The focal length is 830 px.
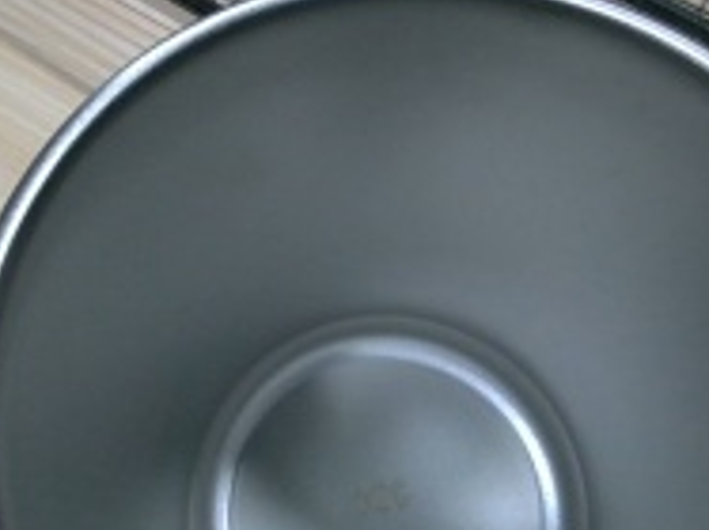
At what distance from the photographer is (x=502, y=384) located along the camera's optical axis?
0.352ft

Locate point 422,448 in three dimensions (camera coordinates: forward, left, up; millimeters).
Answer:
(105, -9, -23)

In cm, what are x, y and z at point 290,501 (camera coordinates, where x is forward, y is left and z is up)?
(10.2, 0.8, -2.9)

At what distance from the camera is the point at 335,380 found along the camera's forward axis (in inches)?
4.30

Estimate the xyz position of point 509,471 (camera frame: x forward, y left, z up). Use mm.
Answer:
(104, -19, -26)

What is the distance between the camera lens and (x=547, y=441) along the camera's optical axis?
0.103 metres

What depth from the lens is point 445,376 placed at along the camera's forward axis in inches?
4.30

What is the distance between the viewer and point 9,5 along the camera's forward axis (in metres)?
0.312

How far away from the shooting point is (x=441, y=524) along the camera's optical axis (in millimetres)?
102

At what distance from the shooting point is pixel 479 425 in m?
0.107

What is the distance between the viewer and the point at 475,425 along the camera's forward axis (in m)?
0.107

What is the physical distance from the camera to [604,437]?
9.9 centimetres
